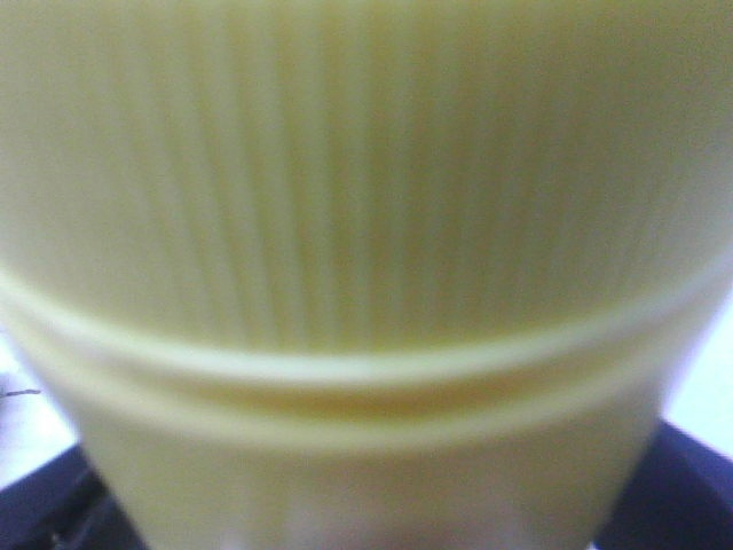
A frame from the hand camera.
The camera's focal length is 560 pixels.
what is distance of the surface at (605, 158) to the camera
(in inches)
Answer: 3.2in
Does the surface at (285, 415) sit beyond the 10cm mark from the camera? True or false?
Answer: False
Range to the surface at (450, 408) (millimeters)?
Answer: 75mm
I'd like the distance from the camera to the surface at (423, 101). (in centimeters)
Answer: 6.5cm
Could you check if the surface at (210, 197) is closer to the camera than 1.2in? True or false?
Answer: False
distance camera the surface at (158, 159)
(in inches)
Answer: 2.7in
